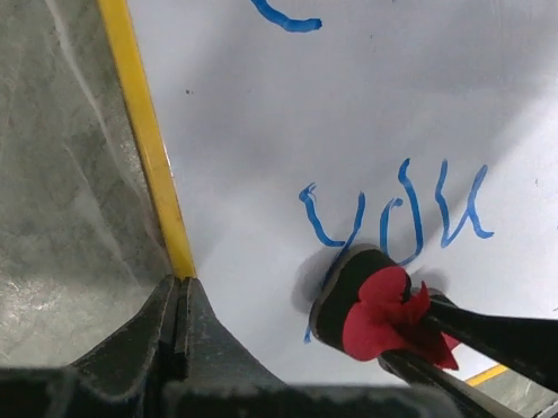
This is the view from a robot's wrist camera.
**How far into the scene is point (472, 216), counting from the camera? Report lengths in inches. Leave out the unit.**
7.8

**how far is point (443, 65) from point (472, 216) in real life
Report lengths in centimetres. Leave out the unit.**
6.5

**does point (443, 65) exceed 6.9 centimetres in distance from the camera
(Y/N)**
Y

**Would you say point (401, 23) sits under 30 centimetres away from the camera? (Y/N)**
Y

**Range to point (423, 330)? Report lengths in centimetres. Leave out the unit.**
16.5

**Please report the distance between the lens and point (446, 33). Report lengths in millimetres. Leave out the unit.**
154

